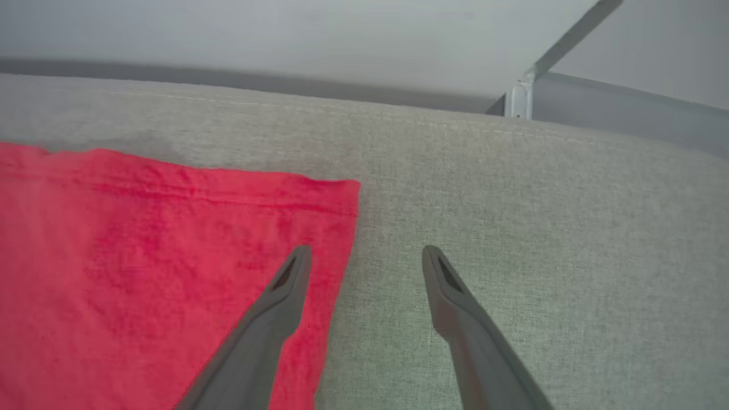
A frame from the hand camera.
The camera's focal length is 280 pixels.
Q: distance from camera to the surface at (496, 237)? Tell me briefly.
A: 0.175 metres or so.
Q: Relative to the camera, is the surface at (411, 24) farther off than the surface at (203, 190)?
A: yes
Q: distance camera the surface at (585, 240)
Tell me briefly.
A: 0.177 metres, roughly.
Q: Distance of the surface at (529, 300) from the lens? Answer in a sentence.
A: It's about 0.169 metres away.
